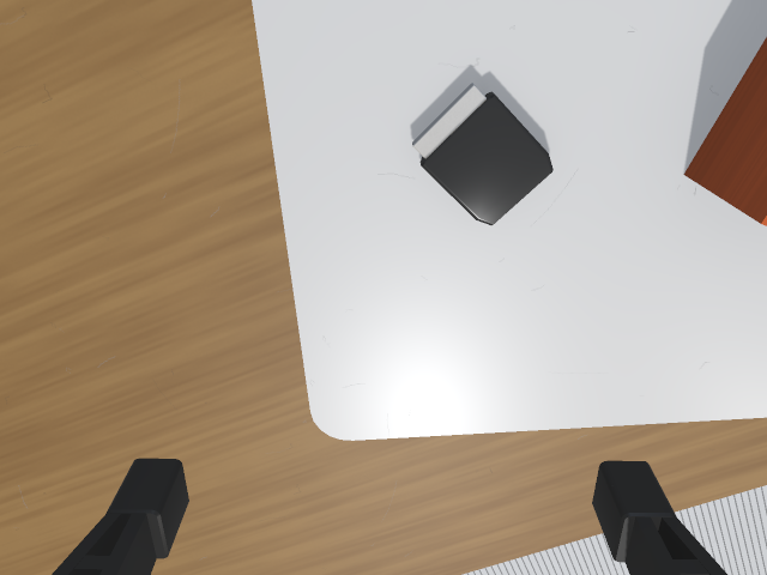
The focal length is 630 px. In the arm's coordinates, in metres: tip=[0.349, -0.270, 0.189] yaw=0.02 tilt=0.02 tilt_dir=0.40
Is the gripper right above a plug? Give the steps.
Plug: at (482, 155)
Spot straight below the gripper: (385, 262)
Error right in the picture ≈ 0.035 m
Error up in the picture ≈ 0.046 m
Picture right, in the arm's axes = (cos(yaw), sin(yaw)) = (cos(0.02), sin(0.02)) = (1.000, 0.020)
Picture up, in the arm's axes = (-sin(yaw), cos(yaw)) = (-0.020, 1.000)
Move = error right × picture right + error up × picture up = 0.035 × (1.000, 0.020) + 0.046 × (-0.020, 1.000) = (0.034, 0.047) m
Target = tip + move = (0.349, -0.270) + (0.034, 0.047) = (0.383, -0.223) m
Length of the move = √(0.034² + 0.047²) = 0.058 m
Lined up (within 0.02 m)? 0.058 ≥ 0.02, so no
